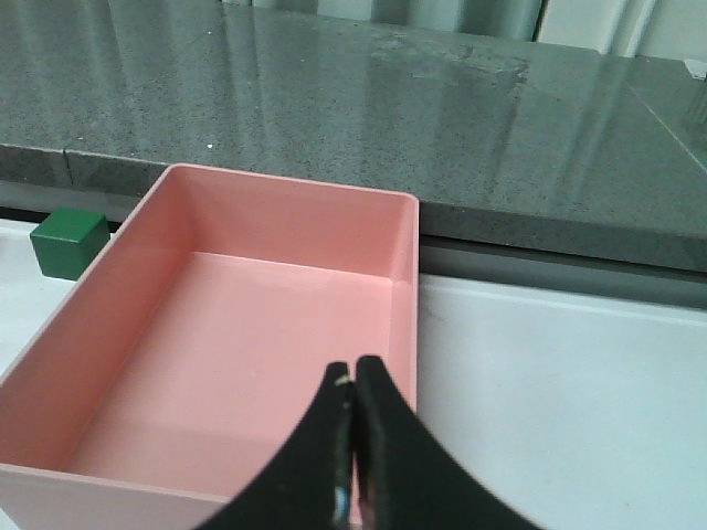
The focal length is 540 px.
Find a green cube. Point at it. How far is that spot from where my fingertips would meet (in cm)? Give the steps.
Where the fingertips would meet: pixel (363, 401), depth ≈ 11.7 cm
Green cube: pixel (70, 237), depth ≈ 50.4 cm
Ahead = object depth − fingertip depth = 50.4 − 11.7 = 38.7 cm
Right of the fingertips ≈ -26.0 cm
Down from the fingertips ≈ -4.5 cm
Total distance = √(ahead² + right² + down²) = √(38.7² + (-26.0)² + (-4.5)²) = 46.8 cm
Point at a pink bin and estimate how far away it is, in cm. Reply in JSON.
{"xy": [175, 369], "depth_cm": 44.5}
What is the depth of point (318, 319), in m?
0.507
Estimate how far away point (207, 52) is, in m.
0.794
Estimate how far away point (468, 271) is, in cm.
58.0
